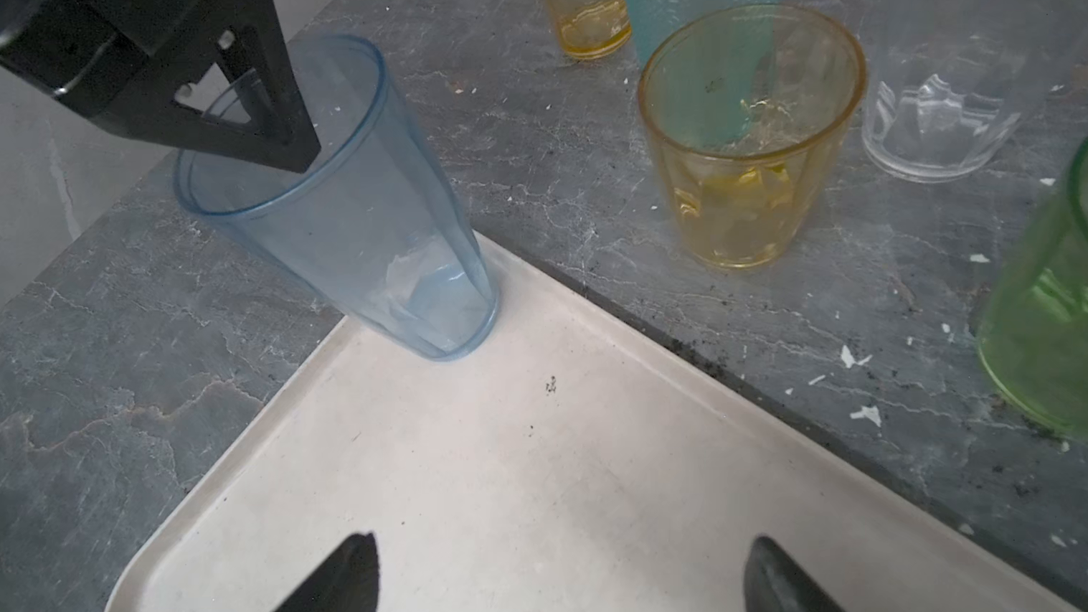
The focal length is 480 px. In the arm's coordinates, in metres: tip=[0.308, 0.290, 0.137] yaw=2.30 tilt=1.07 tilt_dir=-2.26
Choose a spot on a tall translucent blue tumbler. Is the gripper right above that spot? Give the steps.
Tall translucent blue tumbler: pixel (362, 224)
Where the gripper would land: (632, 587)
Offset right in the picture ≈ -0.070 m
Offset up in the picture ≈ 0.097 m
Picture right, in the arm's axes = (cos(yaw), sin(yaw)) = (cos(2.30), sin(2.30)) = (-0.666, 0.746)
Picture up, in the arm's axes = (-sin(yaw), cos(yaw)) = (-0.746, -0.666)
Move = offset right × picture right + offset up × picture up = -0.070 × (-0.666, 0.746) + 0.097 × (-0.746, -0.666) = (-0.026, -0.117) m
Goal = tip + move = (0.308, 0.290) + (-0.026, -0.117) = (0.282, 0.173) m
Length of the move = √((-0.026)² + (-0.117)²) = 0.120 m
Lined up (within 0.02 m)? 0.120 ≥ 0.02, so no
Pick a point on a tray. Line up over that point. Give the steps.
Tray: pixel (563, 482)
Where the gripper would land: (632, 587)
Offset right in the picture ≈ -0.028 m
Offset up in the picture ≈ 0.040 m
Picture right, in the arm's axes = (cos(yaw), sin(yaw)) = (cos(2.30), sin(2.30)) = (-0.666, 0.746)
Picture up, in the arm's axes = (-sin(yaw), cos(yaw)) = (-0.746, -0.666)
Move = offset right × picture right + offset up × picture up = -0.028 × (-0.666, 0.746) + 0.040 × (-0.746, -0.666) = (-0.011, -0.048) m
Goal = tip + move = (0.308, 0.290) + (-0.011, -0.048) = (0.297, 0.242) m
Length of the move = √((-0.011)² + (-0.048)²) = 0.049 m
Already lined up (within 0.02 m)? 0.049 ≥ 0.02, so no
